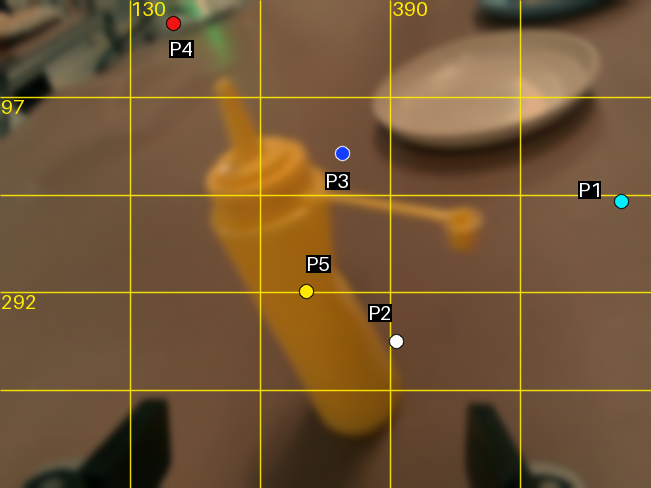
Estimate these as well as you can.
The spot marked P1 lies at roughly 0.32 m from the camera.
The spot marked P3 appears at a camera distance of 0.48 m.
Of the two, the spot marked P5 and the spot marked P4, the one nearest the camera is the spot marked P5.
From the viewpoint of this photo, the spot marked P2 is 0.30 m away.
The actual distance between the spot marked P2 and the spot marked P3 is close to 0.23 m.
